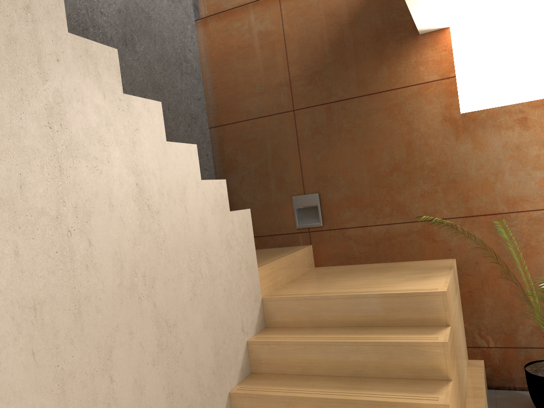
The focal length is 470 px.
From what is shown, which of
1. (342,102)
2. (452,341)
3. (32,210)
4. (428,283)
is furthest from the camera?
(342,102)

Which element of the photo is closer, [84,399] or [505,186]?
[84,399]

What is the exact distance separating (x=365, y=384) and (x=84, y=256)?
1.44 metres

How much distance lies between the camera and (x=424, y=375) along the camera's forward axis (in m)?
2.23

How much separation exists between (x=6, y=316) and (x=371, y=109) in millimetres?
2808

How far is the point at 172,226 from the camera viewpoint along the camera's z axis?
6.91 feet

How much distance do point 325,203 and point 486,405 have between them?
1.71 metres

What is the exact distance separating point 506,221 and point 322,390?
5.90 ft

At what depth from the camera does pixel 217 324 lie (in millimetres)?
2348

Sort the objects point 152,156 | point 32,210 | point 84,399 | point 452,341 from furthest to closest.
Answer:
point 452,341 → point 152,156 → point 84,399 → point 32,210

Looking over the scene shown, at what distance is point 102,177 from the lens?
1.75 meters

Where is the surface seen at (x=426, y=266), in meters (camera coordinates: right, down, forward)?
(1.04, 0.42, 3.16)

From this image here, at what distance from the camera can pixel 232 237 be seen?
2596 mm

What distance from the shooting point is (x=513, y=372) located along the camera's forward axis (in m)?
3.21

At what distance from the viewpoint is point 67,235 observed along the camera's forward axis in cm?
158

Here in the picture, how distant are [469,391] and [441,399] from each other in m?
1.00

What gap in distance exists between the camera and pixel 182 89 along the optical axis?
148 inches

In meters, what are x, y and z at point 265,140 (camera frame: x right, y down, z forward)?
(-0.05, -0.52, 3.85)

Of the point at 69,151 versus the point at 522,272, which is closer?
the point at 69,151

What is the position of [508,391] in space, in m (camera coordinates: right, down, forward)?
(1.61, 1.28, 3.22)

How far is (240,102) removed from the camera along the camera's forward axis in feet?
12.9

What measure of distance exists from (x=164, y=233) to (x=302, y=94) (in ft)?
6.73

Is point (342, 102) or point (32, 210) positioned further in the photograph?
point (342, 102)
